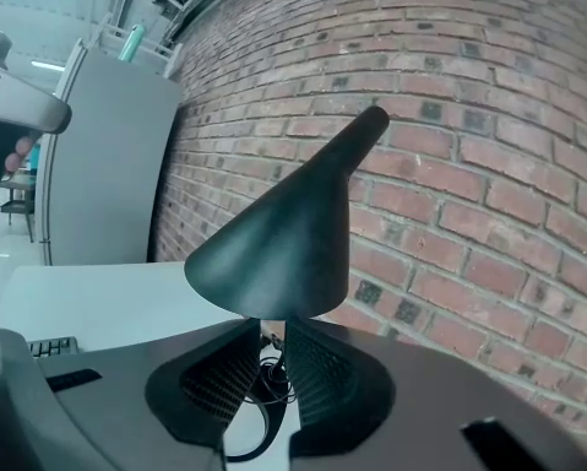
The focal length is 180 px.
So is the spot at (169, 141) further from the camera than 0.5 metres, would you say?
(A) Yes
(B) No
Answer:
A
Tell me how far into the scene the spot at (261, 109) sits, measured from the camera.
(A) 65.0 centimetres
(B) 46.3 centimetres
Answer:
B
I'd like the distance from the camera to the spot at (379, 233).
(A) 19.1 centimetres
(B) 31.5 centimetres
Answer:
B
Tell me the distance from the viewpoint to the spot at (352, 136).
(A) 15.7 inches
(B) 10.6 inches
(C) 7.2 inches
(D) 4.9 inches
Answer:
C
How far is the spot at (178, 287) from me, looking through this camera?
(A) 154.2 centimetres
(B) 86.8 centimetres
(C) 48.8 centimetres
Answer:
C
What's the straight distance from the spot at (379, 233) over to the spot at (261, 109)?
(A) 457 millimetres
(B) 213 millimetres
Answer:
A
